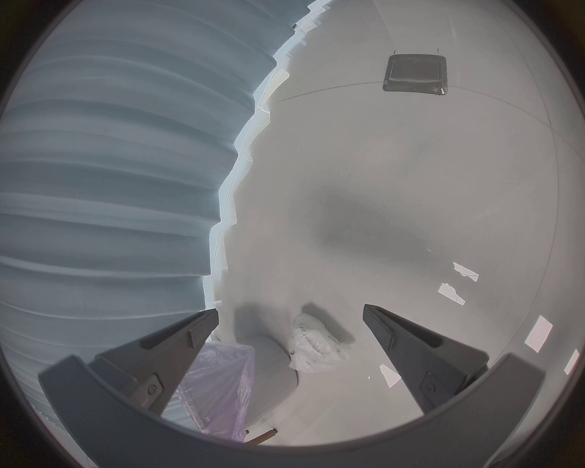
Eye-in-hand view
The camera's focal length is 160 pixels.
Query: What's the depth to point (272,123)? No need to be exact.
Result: Around 0.42 meters.
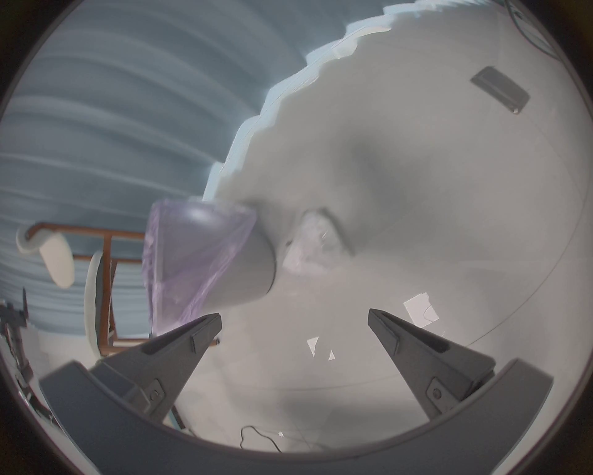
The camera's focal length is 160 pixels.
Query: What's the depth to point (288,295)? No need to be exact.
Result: Around 0.34 meters.
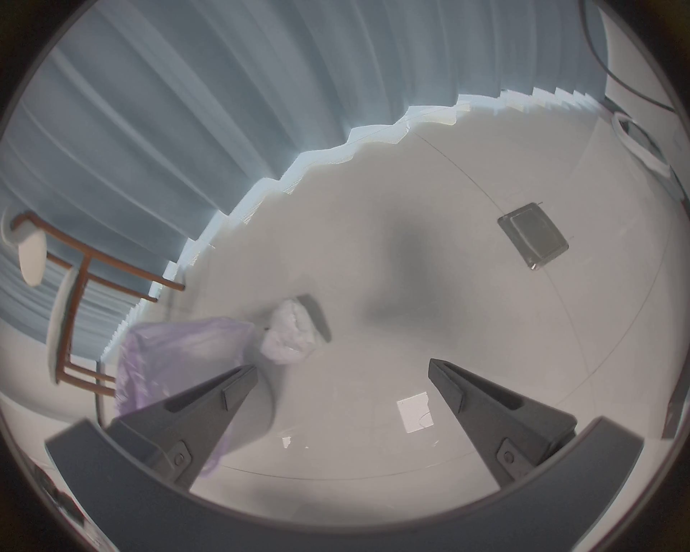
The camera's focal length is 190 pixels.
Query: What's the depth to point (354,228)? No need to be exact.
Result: Around 0.39 meters.
